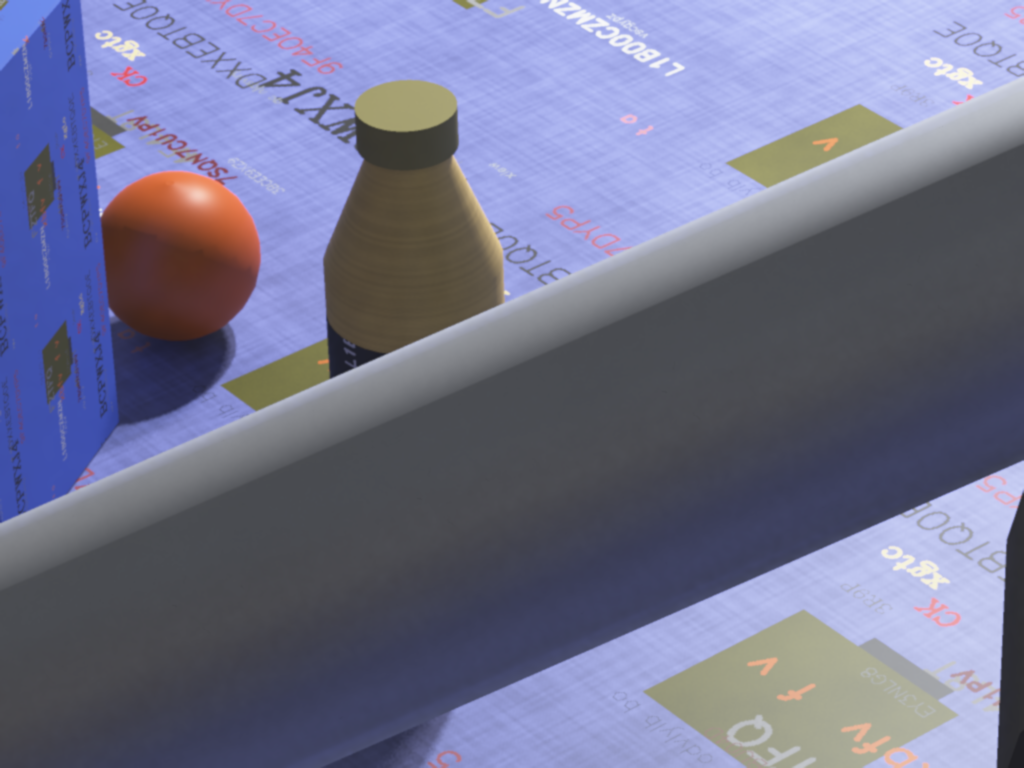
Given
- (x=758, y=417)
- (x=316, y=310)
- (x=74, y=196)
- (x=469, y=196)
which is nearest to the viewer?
(x=758, y=417)

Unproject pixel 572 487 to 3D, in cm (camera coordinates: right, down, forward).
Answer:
(1.3, 2.2, 95.6)

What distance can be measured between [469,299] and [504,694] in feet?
0.40

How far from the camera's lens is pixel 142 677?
0.96 metres

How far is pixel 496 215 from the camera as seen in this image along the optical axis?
1606mm

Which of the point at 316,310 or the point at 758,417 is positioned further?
the point at 316,310

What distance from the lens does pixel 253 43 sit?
171.4 cm

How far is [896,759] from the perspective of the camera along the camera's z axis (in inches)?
52.92

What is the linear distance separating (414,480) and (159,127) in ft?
2.38

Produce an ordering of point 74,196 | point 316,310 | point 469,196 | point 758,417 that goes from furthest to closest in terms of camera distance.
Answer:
point 316,310 > point 74,196 > point 469,196 > point 758,417

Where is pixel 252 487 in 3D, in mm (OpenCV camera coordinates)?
(-54, 22, 963)

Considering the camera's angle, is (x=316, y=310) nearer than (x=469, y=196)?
No

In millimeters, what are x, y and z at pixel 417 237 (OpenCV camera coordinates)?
(-27, -43, 1332)

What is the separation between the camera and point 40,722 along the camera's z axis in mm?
956

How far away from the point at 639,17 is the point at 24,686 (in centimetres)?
80.6

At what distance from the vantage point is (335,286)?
4.420 feet

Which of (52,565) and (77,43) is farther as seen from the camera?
(77,43)

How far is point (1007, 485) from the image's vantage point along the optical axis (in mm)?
1460

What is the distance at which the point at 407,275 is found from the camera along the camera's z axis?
1.33 m

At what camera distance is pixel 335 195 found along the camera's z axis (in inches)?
63.81

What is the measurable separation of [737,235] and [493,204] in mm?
643

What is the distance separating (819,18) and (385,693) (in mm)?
789

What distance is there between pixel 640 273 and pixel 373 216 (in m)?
0.37
